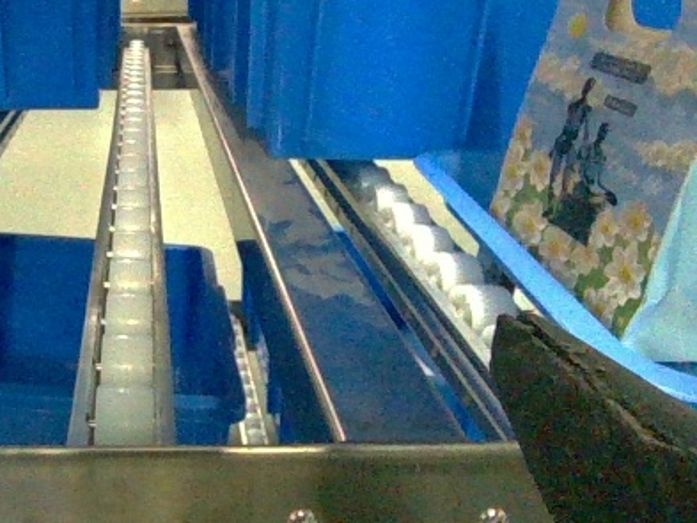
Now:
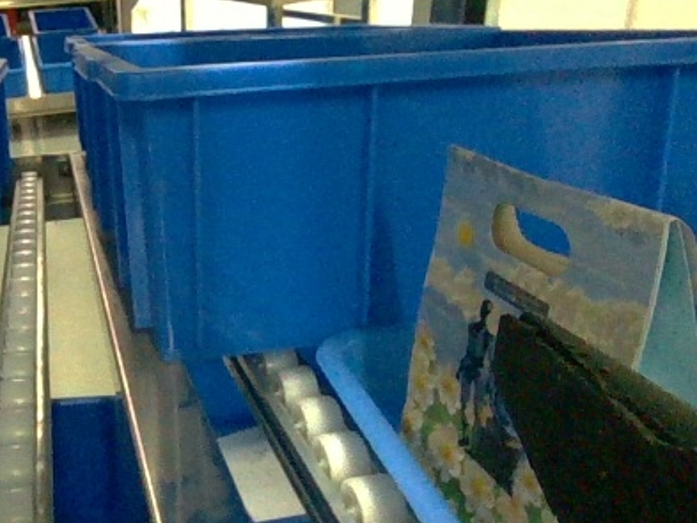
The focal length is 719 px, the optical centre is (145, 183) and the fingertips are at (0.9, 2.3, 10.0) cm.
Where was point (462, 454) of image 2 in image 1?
[544, 224]
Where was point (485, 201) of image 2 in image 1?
out of view
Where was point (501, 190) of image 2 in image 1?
out of view
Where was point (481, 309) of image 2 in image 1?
[583, 87]
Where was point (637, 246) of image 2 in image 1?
out of view
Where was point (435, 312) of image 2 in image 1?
[537, 104]
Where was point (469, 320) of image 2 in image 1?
[569, 100]
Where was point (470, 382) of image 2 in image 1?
[562, 155]
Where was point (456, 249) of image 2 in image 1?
[567, 41]
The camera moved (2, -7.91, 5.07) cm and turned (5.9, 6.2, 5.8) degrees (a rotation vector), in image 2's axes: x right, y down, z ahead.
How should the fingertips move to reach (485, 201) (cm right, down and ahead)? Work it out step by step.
Same point in image 1: out of view, so can't triangulate
Depth ~ 29.1 cm
Right of the camera = (x - centre x) * depth / focal length = (485 - 145) * 29.1 / 719 = 13.8 cm
Down from the camera = (y - centre y) * depth / focal length = (201 - 183) * 29.1 / 719 = 0.7 cm
From the fingertips = (right, down, depth) - fingertips = (13.8, 0.7, 29.1) - (0.9, 2.3, 10.0) = (12.9, -1.6, 19.1) cm
Would closing now pinch that exact spot? no
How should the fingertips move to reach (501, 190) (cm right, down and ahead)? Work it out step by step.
Same point in image 1: out of view, so can't triangulate
Depth ~ 28.0 cm
Right of the camera = (x - centre x) * depth / focal length = (501 - 145) * 28.0 / 719 = 13.9 cm
Down from the camera = (y - centre y) * depth / focal length = (190 - 183) * 28.0 / 719 = 0.3 cm
From the fingertips = (right, down, depth) - fingertips = (13.9, 0.3, 28.0) - (0.9, 2.3, 10.0) = (13.0, -2.0, 18.0) cm
Would closing now pinch that exact spot? no
